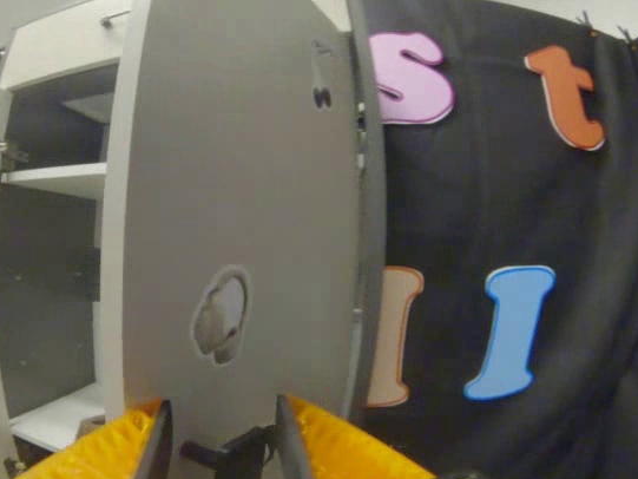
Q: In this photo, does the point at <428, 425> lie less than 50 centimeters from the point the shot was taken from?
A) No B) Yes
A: A
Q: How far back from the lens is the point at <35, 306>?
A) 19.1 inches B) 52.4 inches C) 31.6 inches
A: A
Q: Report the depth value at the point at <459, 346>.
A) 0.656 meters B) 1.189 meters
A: A
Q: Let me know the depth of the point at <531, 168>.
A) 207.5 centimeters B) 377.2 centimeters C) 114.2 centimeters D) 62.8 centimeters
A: D
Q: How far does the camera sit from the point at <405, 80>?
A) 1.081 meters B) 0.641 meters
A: B
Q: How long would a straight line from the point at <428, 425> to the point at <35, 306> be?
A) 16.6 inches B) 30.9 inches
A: B
